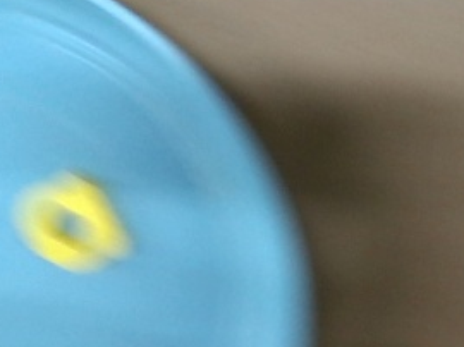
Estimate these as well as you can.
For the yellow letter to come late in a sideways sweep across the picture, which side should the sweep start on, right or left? right
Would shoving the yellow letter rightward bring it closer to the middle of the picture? yes
